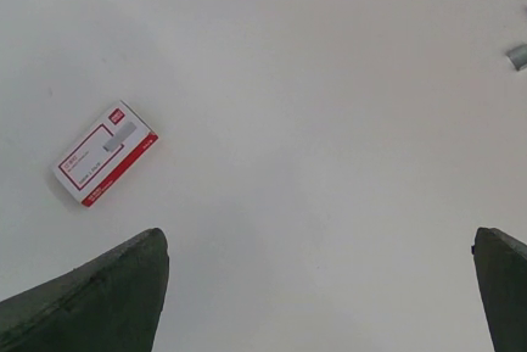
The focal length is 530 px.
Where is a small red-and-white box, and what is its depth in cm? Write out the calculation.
Location: (110, 146)
Endpoints: (68, 189), (139, 117)
Size in pixels = √((139 − 68)² + (189 − 117)²) = 101 px
Actual size ≈ 6.9 cm
Depth = focal length × actual size ÷ size in pixels = 530 × 6.9 ÷ 101 = 36.2 cm
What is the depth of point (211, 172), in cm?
36.0
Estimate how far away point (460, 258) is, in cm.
32.6
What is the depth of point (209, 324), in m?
0.34
